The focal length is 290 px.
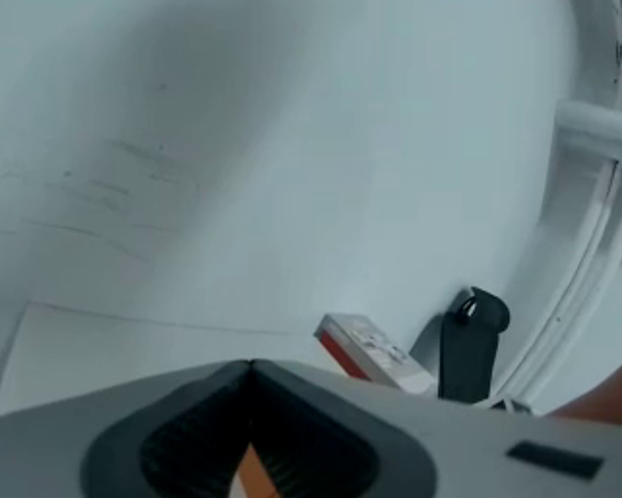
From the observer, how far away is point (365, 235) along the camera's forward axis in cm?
70.7

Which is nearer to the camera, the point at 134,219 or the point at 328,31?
the point at 134,219

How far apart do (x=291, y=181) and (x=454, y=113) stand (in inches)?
20.07

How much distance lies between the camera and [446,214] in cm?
88.7

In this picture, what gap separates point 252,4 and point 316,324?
70.4cm

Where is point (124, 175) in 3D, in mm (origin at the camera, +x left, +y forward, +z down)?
(264, 355, -105)

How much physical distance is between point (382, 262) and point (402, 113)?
0.380m

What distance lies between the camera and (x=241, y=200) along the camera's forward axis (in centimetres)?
48.2

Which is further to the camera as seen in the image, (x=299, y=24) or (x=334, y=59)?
(x=334, y=59)

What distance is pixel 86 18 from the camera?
0.758ft

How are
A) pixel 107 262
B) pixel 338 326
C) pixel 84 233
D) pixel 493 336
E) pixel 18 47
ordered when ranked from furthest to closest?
pixel 493 336 > pixel 338 326 > pixel 107 262 > pixel 84 233 > pixel 18 47

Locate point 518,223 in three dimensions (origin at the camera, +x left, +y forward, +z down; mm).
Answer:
(-1039, 1374, -105)

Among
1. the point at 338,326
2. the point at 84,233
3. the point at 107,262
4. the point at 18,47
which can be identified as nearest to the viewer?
the point at 18,47

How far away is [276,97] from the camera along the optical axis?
1.421ft

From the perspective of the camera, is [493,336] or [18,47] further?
[493,336]

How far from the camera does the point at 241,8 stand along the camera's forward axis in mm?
337

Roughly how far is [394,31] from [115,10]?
19.91 inches

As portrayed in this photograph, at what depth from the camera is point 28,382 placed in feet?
0.830

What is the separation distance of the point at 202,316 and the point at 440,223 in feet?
2.389

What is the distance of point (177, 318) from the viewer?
0.519 m

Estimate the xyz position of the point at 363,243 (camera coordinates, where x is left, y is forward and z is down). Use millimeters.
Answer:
(-126, 715, -13)

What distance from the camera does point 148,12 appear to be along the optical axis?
273 millimetres

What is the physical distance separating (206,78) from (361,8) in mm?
324
